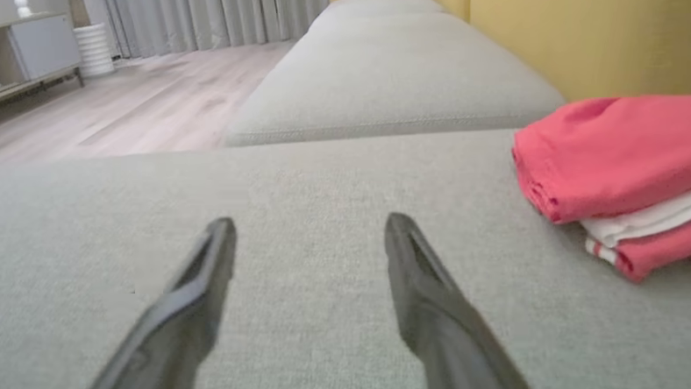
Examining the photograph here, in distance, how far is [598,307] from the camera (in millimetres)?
228

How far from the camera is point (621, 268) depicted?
242mm

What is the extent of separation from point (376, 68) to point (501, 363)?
2.457ft

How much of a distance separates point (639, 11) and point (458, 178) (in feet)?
1.27

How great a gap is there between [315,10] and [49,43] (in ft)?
6.49

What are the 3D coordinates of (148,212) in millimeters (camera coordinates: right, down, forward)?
(-163, 15, 345)

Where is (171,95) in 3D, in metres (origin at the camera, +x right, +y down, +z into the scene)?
(-0.967, -0.555, 2.327)

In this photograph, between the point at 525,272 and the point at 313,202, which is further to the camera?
the point at 313,202

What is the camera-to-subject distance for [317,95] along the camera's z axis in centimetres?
70.1

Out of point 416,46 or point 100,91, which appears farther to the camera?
point 100,91

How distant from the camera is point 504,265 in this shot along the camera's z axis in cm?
25.7

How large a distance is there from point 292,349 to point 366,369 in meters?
0.04

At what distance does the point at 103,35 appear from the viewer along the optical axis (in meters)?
3.02

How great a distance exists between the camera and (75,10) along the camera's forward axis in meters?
2.93

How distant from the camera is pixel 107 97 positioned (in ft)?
8.05

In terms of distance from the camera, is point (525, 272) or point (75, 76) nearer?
point (525, 272)

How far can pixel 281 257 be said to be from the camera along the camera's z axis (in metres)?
0.28

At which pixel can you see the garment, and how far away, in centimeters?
(689,179), 24.4 centimeters
